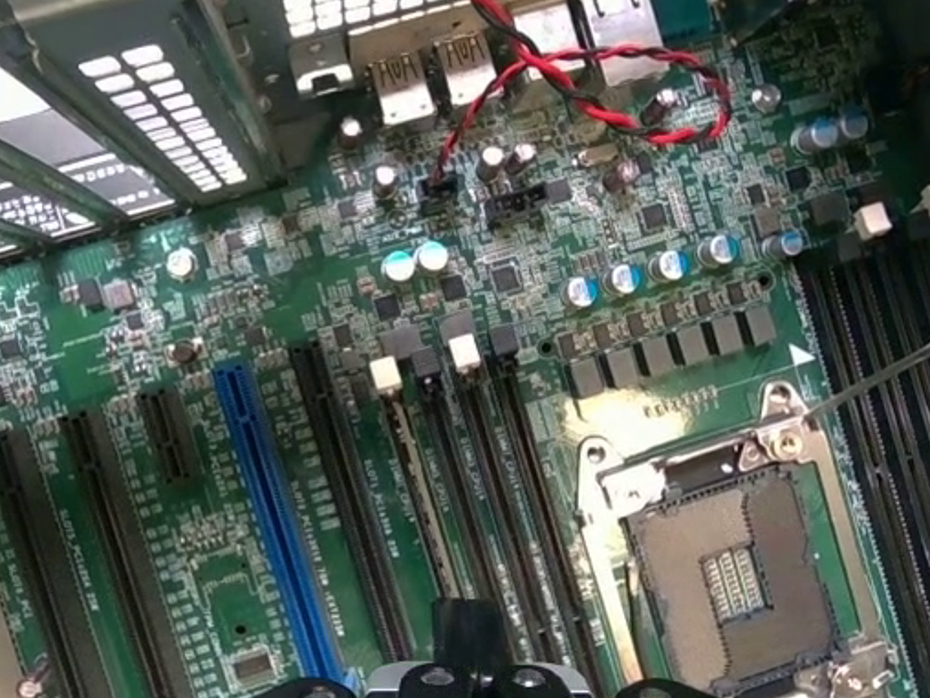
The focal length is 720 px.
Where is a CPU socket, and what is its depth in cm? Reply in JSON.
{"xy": [736, 570], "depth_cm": 20.4}
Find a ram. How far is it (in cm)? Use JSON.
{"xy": [412, 488], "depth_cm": 19.6}
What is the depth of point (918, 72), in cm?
19.8
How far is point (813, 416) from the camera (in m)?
0.201
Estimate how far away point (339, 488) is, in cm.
18.8
